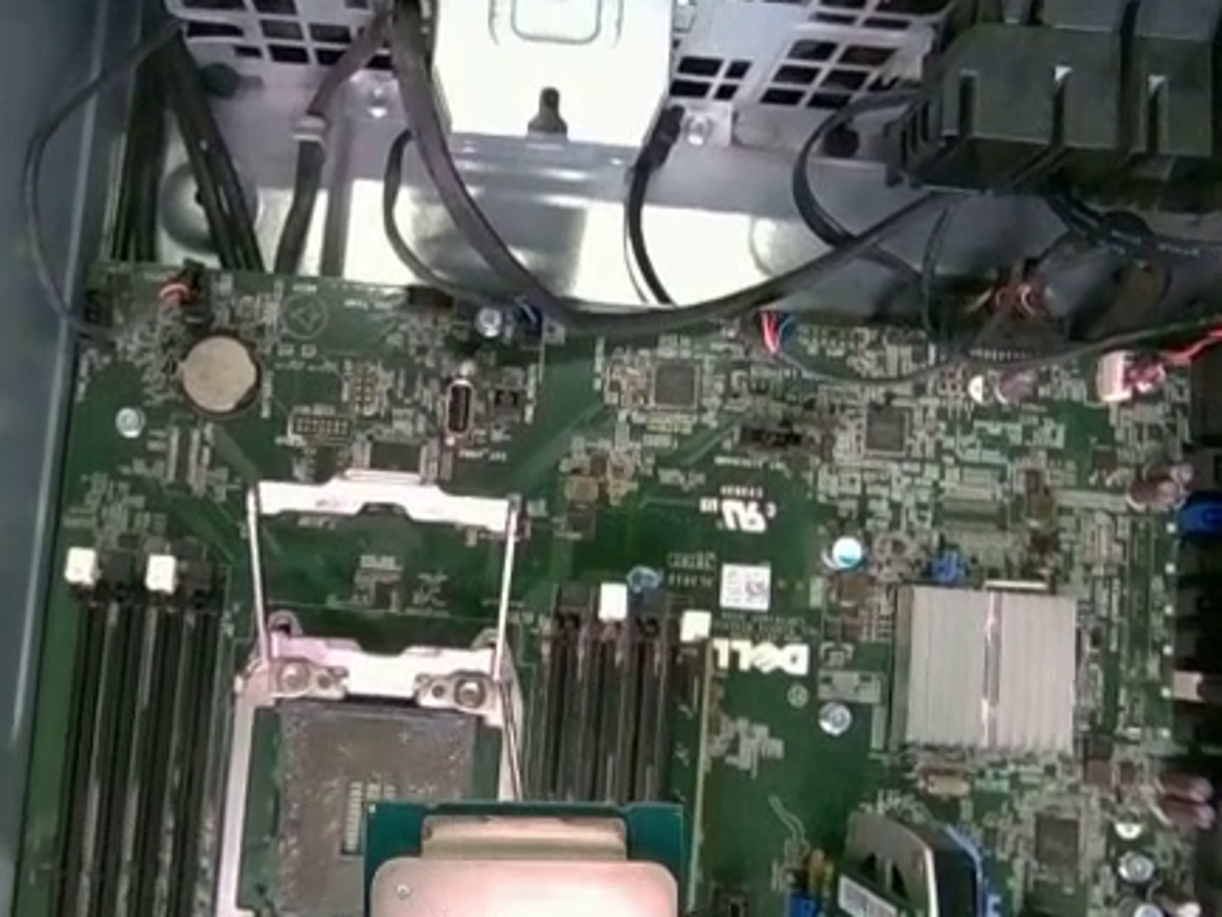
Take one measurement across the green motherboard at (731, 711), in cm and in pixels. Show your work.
Real span ≈ 29.9 cm
Opposite edges: (45, 670), (1166, 738)
Span in pixels = √((1166 - 45)² + (738 - 670)²) = 1123 px
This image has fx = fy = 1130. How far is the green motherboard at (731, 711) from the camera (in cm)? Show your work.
Depth = focal length · real span / span in pixels = 1130 · 29.9 / 1123 = 30.1 cm
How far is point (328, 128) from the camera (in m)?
0.325
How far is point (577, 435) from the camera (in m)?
0.304
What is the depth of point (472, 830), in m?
0.156
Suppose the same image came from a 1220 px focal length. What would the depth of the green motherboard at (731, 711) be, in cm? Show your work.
Depth = focal length · real span / span in pixels = 1220 · 29.9 / 1123 = 32.5 cm
